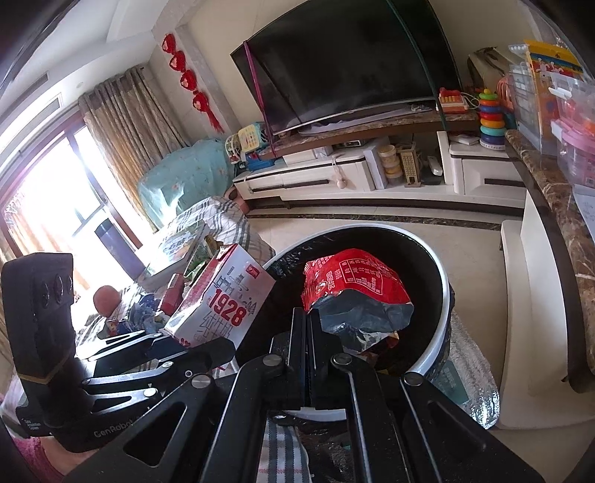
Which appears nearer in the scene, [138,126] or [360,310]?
[360,310]

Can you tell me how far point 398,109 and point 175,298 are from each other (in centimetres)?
118.2

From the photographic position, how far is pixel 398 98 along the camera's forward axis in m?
0.844

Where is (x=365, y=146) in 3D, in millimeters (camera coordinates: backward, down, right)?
(-1024, -544, 318)

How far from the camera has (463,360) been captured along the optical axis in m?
0.313

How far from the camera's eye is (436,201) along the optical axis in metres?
0.903

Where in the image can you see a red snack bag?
(353, 286)

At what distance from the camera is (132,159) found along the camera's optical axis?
167.6 centimetres

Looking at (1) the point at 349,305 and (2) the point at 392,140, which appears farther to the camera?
(2) the point at 392,140

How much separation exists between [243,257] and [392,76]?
3.735 feet

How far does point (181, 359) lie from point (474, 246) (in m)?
0.945

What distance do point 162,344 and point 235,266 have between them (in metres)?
0.074

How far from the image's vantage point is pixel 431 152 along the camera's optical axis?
100.2 centimetres

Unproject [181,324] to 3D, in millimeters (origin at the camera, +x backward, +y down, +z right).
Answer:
(-123, 43, -74)

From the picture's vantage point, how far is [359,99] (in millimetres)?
957

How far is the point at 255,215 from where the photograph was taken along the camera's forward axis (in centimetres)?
169.7

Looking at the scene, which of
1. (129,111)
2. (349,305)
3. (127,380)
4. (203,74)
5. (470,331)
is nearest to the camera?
(127,380)

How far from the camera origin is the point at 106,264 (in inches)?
87.23
